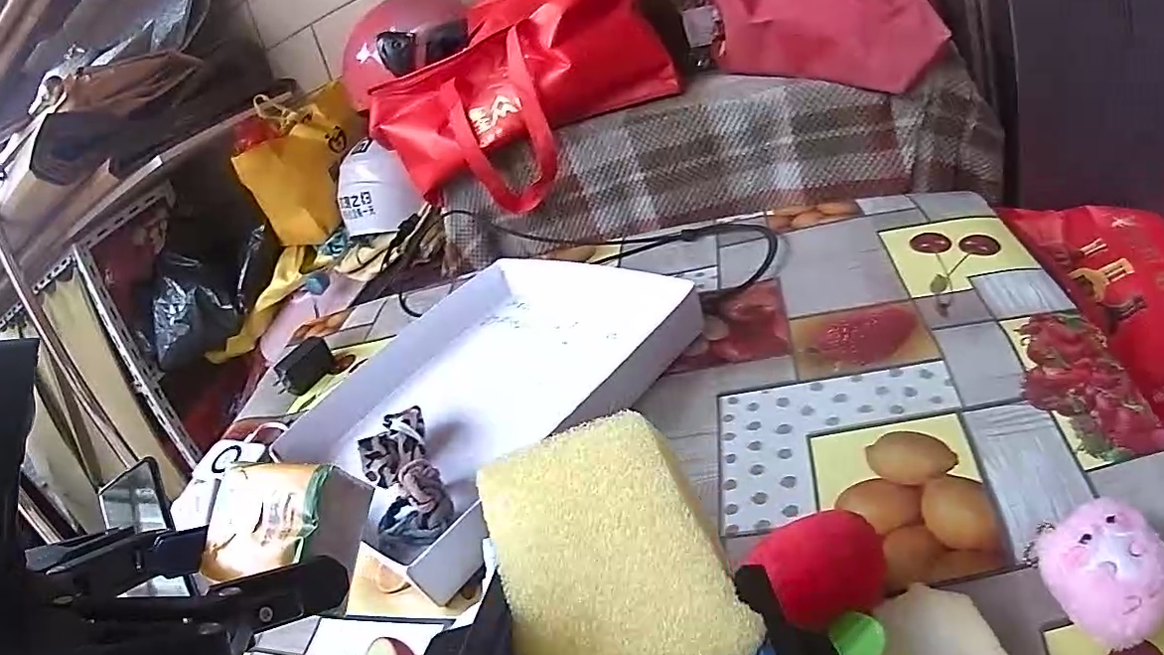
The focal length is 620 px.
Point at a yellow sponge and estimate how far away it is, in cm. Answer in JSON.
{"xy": [635, 638], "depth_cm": 10.0}
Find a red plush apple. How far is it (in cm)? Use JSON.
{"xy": [822, 562], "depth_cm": 23.5}
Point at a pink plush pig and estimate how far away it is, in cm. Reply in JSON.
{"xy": [1109, 574], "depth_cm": 19.7}
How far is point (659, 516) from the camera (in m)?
0.115
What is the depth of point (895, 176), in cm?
61.9
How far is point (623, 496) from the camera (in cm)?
11.9
